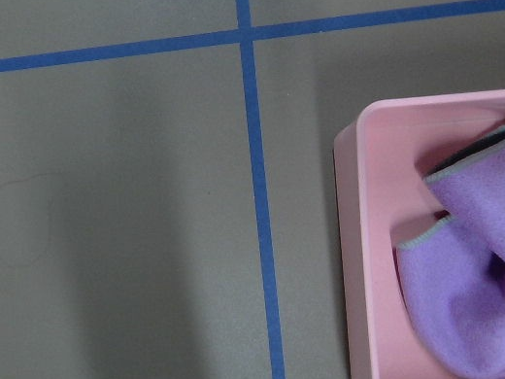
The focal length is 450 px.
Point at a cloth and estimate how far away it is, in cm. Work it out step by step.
Position in the image: (463, 288)
Edge pixels: (454, 155), (454, 373)
Size in pixels = 373 - 155 = 218 px
Physical size ~ 16.0 cm
Depth = focal length * physical size / size in pixels = 450 * 16.0 / 218 = 33.0 cm
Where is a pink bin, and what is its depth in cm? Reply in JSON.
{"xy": [386, 200], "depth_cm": 34.0}
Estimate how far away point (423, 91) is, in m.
0.34
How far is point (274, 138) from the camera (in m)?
0.34
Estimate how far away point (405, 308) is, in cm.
34.1
